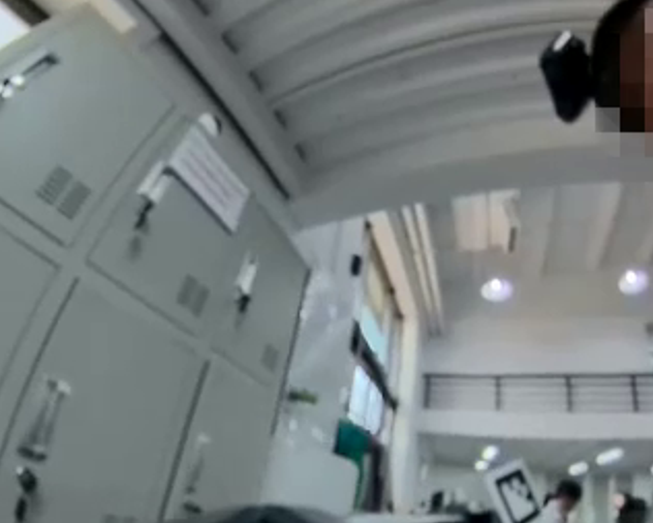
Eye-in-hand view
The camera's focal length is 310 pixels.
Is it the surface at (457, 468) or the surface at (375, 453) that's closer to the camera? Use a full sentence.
Between the surface at (457, 468) and the surface at (375, 453), the lens is nearest to the surface at (375, 453).
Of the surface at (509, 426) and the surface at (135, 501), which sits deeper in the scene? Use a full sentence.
Ranking the surface at (509, 426) and the surface at (135, 501) by depth, the farther comes out as the surface at (509, 426).
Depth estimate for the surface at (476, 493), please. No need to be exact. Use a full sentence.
The surface at (476, 493) appears at a camera distance of 23 cm.
